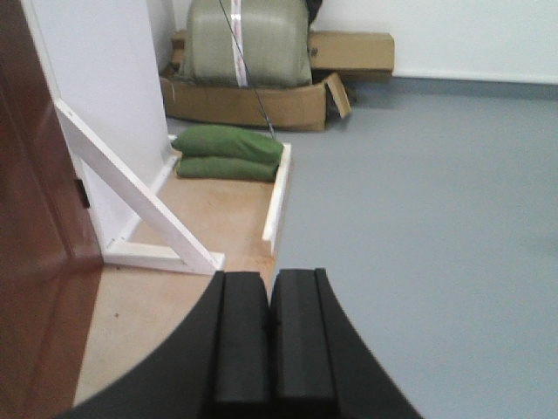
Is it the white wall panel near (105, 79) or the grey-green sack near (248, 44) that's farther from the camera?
the grey-green sack

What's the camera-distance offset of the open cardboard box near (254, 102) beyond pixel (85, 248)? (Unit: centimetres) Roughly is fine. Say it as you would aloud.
eighty-nine centimetres

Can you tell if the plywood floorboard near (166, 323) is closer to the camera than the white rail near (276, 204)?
yes

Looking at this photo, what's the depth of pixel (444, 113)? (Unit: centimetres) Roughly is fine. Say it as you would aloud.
two hundred forty-four centimetres

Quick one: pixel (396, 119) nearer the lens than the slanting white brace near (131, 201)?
no

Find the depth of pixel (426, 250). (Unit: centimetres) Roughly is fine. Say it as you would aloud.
one hundred fifty-five centimetres

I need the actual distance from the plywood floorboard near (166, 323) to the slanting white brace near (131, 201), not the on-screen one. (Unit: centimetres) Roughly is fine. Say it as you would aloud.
thirty-eight centimetres

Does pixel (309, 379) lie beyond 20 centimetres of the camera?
no

